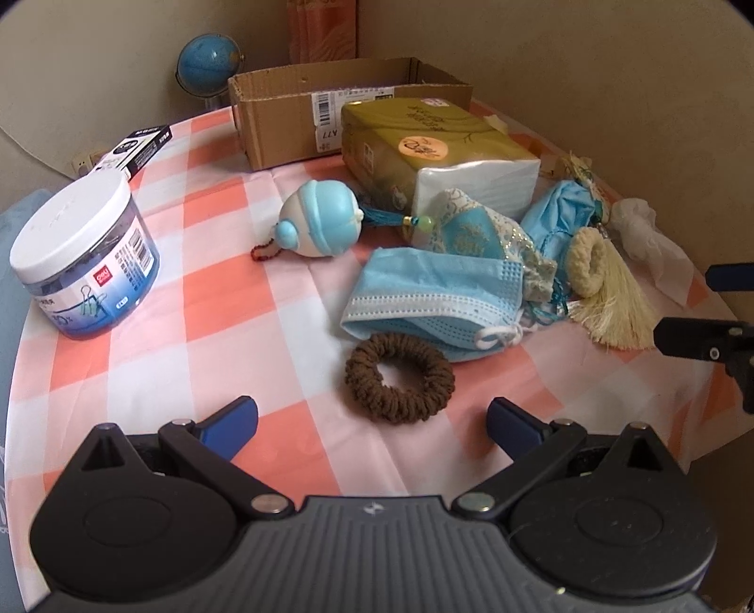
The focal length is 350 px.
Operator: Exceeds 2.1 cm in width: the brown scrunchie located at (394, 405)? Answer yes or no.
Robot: yes
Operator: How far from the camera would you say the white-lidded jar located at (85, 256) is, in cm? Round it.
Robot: 14
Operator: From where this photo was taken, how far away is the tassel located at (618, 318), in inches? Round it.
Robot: 7
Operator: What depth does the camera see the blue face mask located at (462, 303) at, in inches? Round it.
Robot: 6
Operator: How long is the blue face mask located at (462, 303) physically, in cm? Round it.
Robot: 8
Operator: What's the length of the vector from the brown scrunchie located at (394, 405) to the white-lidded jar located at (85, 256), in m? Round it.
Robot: 0.18
